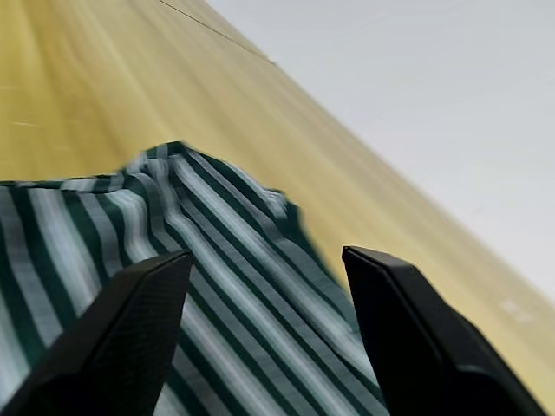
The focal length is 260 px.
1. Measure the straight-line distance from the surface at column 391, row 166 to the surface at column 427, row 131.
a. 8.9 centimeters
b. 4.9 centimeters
a
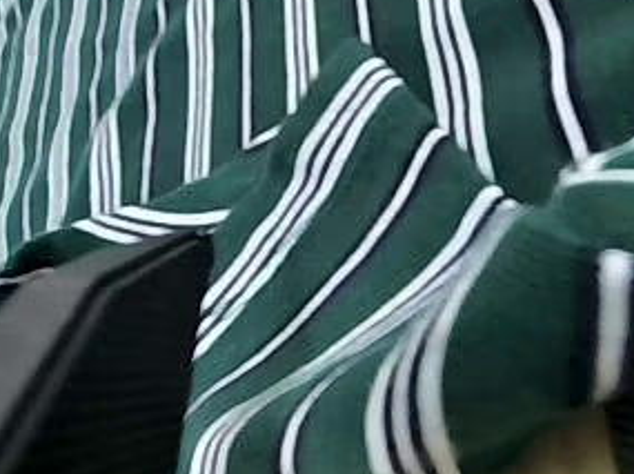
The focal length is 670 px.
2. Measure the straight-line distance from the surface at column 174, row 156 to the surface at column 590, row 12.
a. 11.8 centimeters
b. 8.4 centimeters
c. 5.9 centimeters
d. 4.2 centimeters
a
